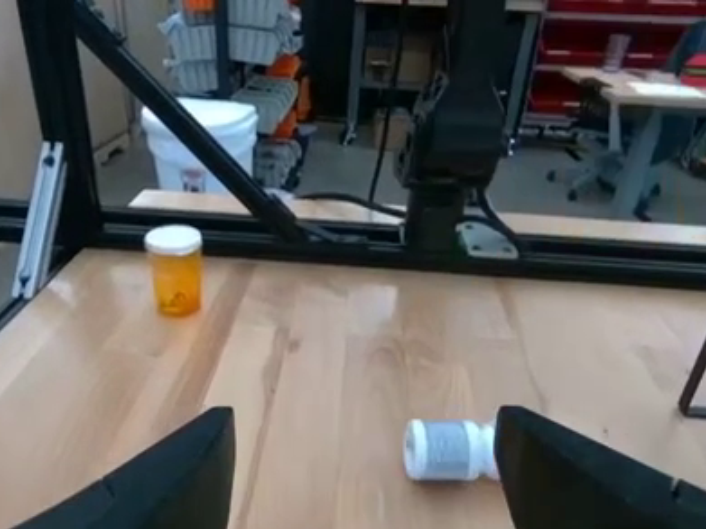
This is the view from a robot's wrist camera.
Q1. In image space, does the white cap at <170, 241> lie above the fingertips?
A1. Yes.

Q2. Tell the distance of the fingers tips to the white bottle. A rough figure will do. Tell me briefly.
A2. roughly 24 centimeters

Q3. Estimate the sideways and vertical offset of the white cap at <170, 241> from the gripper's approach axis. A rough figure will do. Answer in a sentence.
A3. Shift 12 centimeters to the left and 4 centimeters down.

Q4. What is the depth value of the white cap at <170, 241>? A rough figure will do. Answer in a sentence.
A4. I'd say 47 centimeters.

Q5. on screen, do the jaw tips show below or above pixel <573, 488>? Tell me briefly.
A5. The jaw tips appear above pixel <573, 488> in the 2D image.

